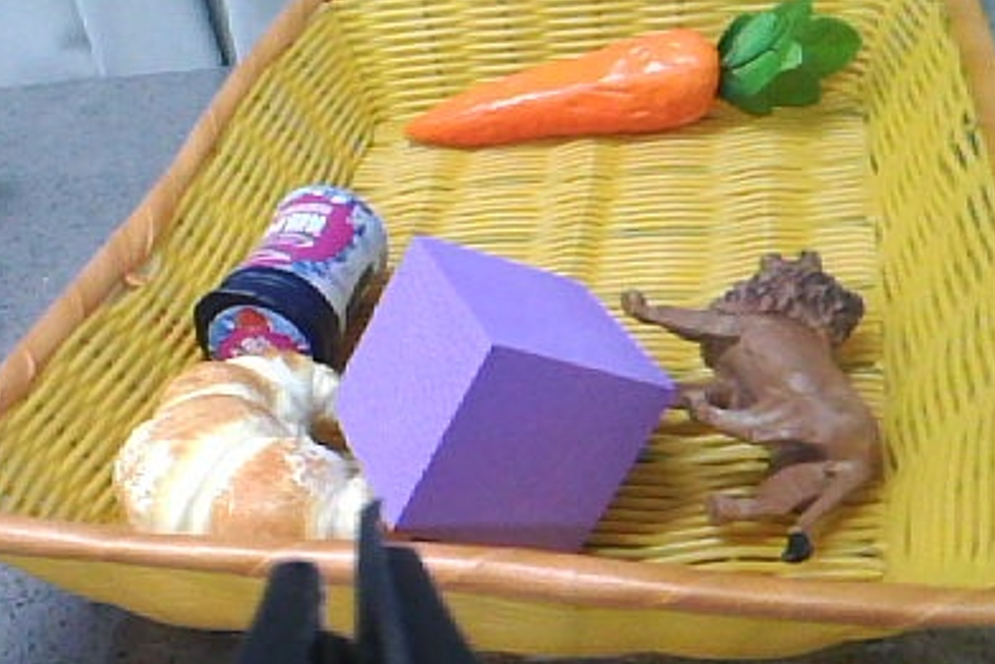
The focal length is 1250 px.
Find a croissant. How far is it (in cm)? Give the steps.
Pixel: (227, 459)
Edges: (123, 445), (332, 445)
Apparent size = 332 - 123 = 209 px
True size ~ 5.9 cm
Depth = focal length * true size / apparent size = 1250 * 5.9 / 209 = 35.3 cm
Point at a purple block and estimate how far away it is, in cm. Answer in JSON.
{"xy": [500, 403], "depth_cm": 31.0}
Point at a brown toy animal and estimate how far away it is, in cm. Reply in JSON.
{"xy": [777, 390], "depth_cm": 35.3}
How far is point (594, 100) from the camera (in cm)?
53.3
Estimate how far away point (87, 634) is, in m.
0.37
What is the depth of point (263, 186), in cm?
52.7
